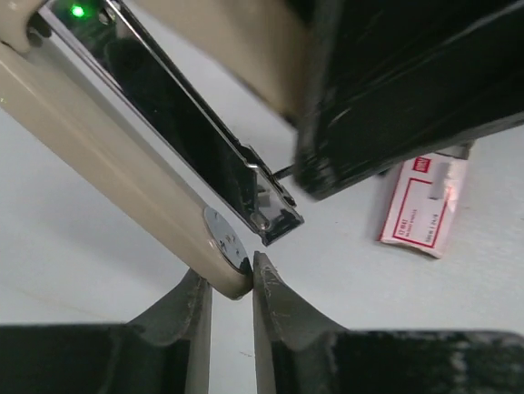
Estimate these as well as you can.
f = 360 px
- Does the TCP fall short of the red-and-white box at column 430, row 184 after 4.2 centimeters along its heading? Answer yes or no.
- yes
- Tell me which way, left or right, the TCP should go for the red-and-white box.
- right
